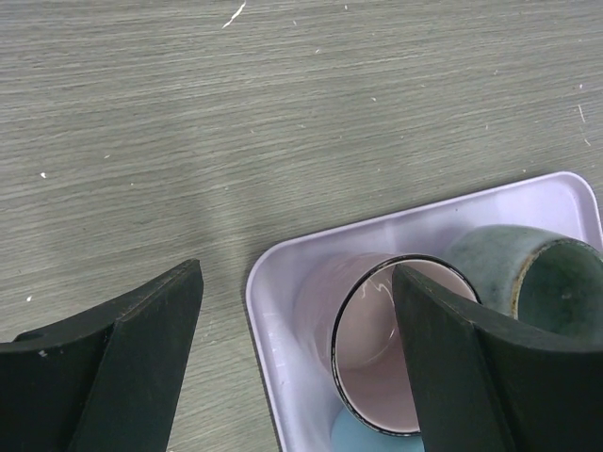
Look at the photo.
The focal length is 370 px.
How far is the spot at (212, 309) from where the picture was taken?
I'd estimate 24.1 centimetres.
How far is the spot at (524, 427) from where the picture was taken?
I'd estimate 6.5 centimetres.
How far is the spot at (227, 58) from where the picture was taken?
I'd estimate 24.7 centimetres.
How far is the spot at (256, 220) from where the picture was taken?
I'd estimate 25.0 centimetres.
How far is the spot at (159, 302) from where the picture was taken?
I'd estimate 10.4 centimetres.
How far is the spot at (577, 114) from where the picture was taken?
I'd estimate 32.8 centimetres.
